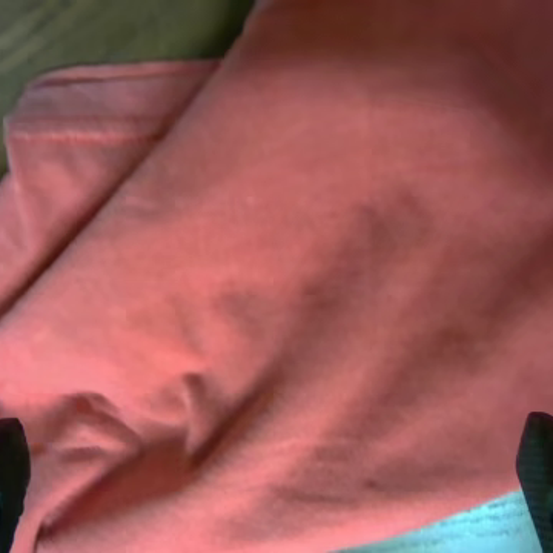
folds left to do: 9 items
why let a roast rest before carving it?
Resting helps the meat keep its juices when it's cut.
How far is it from the fingertips to the cloth near (366, 261) in millimeters? Answer in a sentence.
It's 81 mm.
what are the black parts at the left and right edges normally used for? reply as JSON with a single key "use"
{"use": "gripping and picking up objects"}
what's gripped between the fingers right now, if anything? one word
Nothing
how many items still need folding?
9 items left
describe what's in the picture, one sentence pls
A rumpled coral-red fabric with a stitched hem fills most of the view, with a dark olive area at the top left, a pale teal patch at the bottom right and black gripper tips at both sides.
